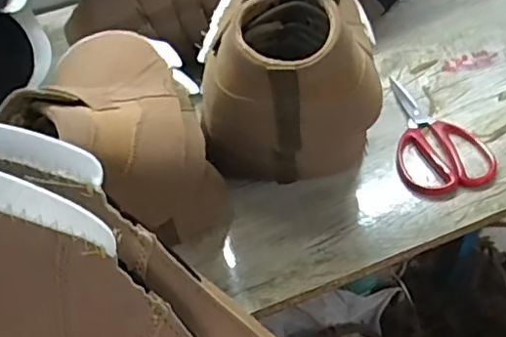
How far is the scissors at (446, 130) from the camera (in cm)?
66.9
